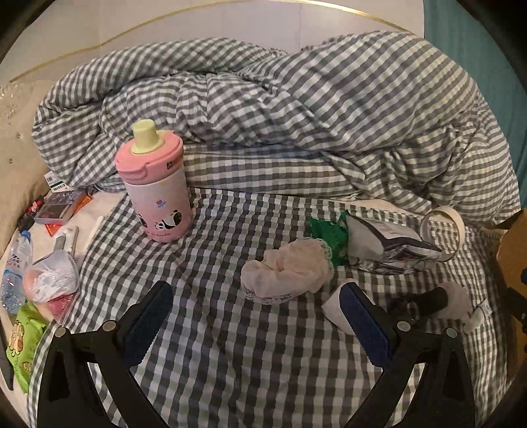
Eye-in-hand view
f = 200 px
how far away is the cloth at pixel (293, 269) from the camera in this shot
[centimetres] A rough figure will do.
I'd say 19 cm.
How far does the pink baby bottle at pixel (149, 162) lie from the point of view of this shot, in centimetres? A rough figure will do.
Estimated at 18 cm.
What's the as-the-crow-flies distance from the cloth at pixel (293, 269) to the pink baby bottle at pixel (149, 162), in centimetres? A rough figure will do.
Just about 18 cm.
